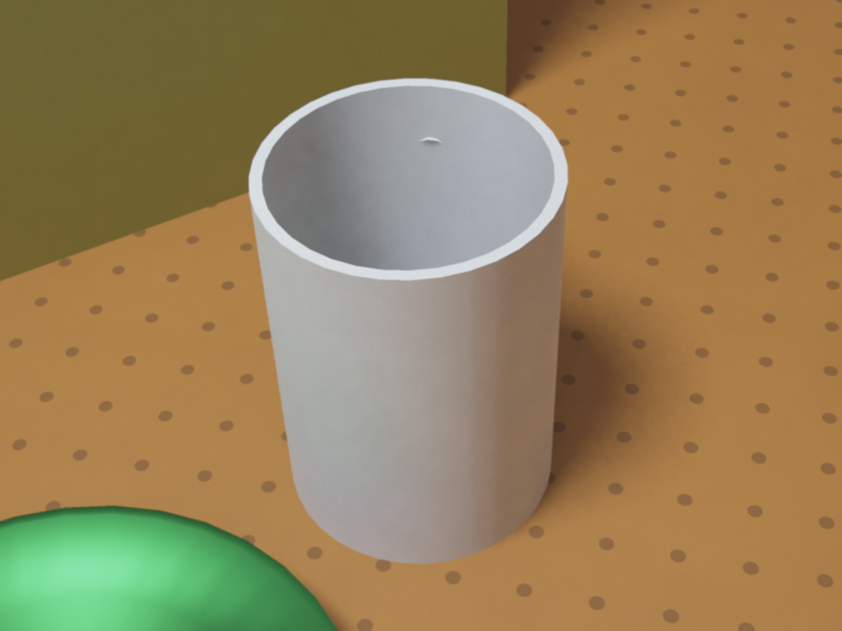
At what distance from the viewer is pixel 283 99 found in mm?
463

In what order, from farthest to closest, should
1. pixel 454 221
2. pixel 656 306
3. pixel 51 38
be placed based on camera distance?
1. pixel 656 306
2. pixel 51 38
3. pixel 454 221

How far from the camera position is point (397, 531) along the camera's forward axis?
0.358 m

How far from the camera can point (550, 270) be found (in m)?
0.317

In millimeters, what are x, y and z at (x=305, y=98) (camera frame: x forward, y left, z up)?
(468, 40, 75)

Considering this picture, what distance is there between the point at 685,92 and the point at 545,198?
0.201 m

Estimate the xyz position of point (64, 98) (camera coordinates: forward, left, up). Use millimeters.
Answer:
(421, 110, 67)

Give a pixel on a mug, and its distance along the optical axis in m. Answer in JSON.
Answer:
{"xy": [416, 351], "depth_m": 0.309}

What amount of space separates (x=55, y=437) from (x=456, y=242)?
13.3 cm

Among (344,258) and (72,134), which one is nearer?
(344,258)

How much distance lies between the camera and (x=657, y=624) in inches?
13.84

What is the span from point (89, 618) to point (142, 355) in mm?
100

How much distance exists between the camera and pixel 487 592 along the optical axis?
0.360 meters

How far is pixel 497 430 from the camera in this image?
0.337 meters

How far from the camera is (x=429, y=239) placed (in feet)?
1.247

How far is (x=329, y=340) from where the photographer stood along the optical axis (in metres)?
0.313

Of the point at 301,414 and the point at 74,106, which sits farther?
the point at 74,106

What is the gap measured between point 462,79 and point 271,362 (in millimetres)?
140
